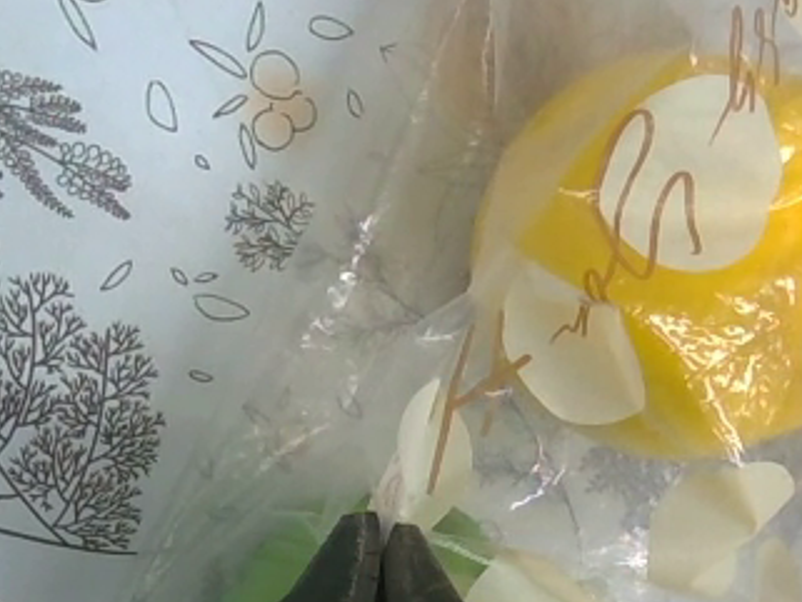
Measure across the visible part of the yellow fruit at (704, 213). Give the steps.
Physical size ≈ 5.5 cm
Edge pixels: (657, 456), (731, 79)
Size in the image = sqrt((731 - 657)^2 + (456 - 79)^2) = 384 px
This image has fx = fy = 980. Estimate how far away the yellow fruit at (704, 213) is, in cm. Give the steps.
Depth = focal length * physical size / size in the image = 980 * 5.5 / 384 = 14.0 cm
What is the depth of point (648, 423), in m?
0.144
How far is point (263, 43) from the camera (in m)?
0.182
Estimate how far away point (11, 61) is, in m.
0.164
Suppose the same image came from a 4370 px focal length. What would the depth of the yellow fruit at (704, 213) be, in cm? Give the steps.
Depth = focal length * physical size / size in the image = 4370 * 5.5 / 384 = 62.6 cm
